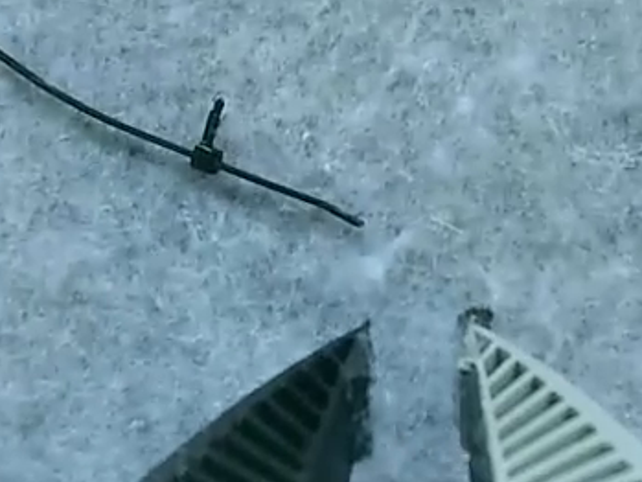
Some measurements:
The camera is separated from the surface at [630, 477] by 9.5 centimeters.
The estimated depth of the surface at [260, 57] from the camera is 16.4 centimeters.
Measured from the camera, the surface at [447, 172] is 14.6 centimeters away.
